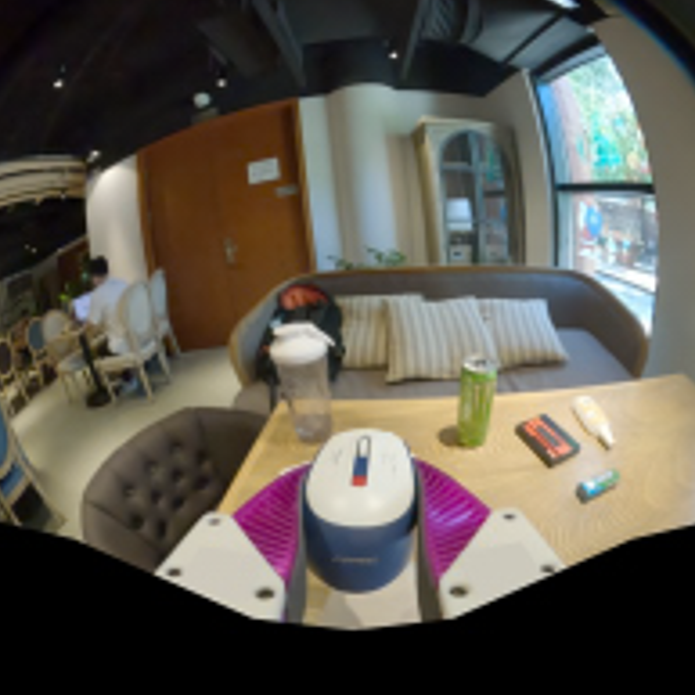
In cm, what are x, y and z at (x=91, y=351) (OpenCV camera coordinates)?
(-261.7, 4.3, 240.3)

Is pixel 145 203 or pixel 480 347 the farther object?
pixel 145 203

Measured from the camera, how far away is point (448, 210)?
230.8cm

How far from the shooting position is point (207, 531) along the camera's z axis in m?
0.085

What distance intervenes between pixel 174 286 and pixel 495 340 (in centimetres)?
329.8

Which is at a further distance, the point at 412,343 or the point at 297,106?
the point at 297,106

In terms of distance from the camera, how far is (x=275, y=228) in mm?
2956

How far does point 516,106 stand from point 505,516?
304.4 centimetres

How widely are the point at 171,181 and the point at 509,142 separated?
3.439 meters

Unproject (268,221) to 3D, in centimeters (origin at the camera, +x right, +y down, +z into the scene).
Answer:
(-80.0, -126.4, 292.5)

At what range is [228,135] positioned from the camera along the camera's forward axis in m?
2.541

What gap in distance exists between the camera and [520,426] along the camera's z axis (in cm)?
50.3

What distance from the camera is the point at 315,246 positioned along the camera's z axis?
2.920 meters

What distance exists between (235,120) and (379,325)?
9.278ft

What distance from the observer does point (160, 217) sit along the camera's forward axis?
2857 mm

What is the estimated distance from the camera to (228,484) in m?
0.806

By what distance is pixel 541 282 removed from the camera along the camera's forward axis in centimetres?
135.0

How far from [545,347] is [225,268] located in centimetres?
302.4

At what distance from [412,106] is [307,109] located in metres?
1.010

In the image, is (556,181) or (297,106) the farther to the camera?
(297,106)

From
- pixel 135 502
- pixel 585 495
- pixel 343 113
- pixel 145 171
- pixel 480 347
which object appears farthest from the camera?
pixel 145 171

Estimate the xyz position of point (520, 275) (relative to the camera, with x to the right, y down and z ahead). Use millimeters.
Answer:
(864, -361, 1381)

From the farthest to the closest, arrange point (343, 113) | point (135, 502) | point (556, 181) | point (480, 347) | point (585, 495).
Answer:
point (343, 113)
point (556, 181)
point (480, 347)
point (135, 502)
point (585, 495)
